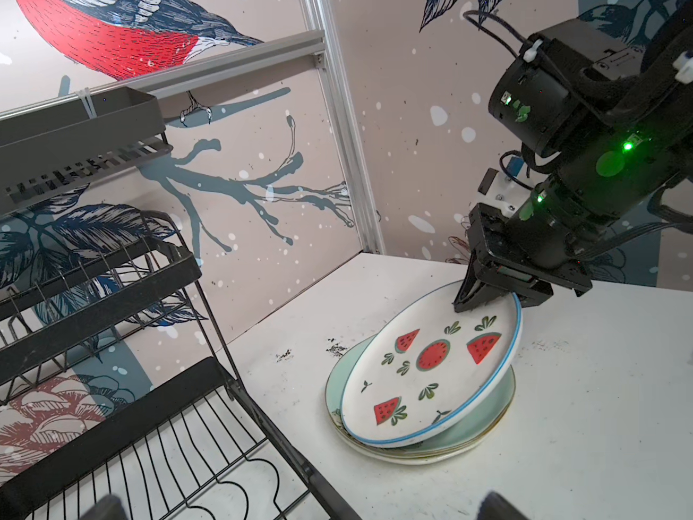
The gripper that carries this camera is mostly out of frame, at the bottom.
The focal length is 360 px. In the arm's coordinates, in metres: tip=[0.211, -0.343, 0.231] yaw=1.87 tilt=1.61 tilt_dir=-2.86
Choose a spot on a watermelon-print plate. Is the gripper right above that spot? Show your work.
Watermelon-print plate: pixel (430, 380)
Spot straight below the gripper: below the picture
Error right in the picture ≈ 0.094 m
Error up in the picture ≈ 0.238 m
Picture right, in the arm's axes = (cos(yaw), sin(yaw)) = (cos(1.87), sin(1.87)) = (-0.295, 0.956)
Picture up, in the arm's axes = (-sin(yaw), cos(yaw)) = (-0.956, -0.295)
Move = error right × picture right + error up × picture up = 0.094 × (-0.295, 0.956) + 0.238 × (-0.956, -0.295) = (-0.255, 0.020) m
New position = tip + move = (0.211, -0.343) + (-0.255, 0.020) = (-0.044, -0.323) m
Length of the move = √((-0.255)² + 0.020²) = 0.256 m
Lined up (within 0.02 m)? 0.256 ≥ 0.02, so no
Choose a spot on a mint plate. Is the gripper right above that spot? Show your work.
Mint plate: pixel (338, 380)
Spot straight below the gripper: below the picture
Error right in the picture ≈ 0.000 m
Error up in the picture ≈ 0.306 m
Picture right, in the arm's axes = (cos(yaw), sin(yaw)) = (cos(1.87), sin(1.87)) = (-0.295, 0.956)
Picture up, in the arm's axes = (-sin(yaw), cos(yaw)) = (-0.956, -0.295)
Move = error right × picture right + error up × picture up = 0.000 × (-0.295, 0.956) + 0.306 × (-0.956, -0.295) = (-0.293, -0.090) m
New position = tip + move = (0.211, -0.343) + (-0.293, -0.090) = (-0.082, -0.433) m
Length of the move = √((-0.293)² + (-0.090)²) = 0.307 m
Lined up (within 0.02 m)? 0.307 ≥ 0.02, so no
